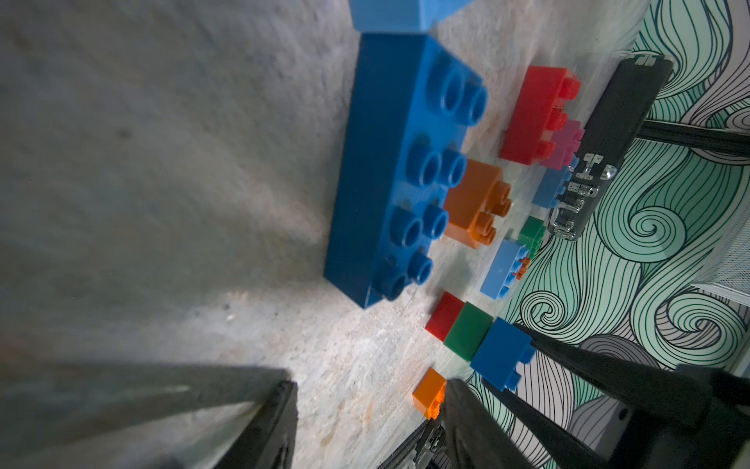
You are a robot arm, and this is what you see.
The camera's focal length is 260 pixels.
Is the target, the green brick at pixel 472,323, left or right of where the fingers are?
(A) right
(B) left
(A) right

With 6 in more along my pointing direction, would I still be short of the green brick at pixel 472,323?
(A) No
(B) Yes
(A) No

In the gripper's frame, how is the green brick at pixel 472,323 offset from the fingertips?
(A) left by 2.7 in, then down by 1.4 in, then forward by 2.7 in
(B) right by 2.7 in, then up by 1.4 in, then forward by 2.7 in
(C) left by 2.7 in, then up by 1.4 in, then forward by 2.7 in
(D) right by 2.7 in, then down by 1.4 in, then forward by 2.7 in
(D) right by 2.7 in, then down by 1.4 in, then forward by 2.7 in

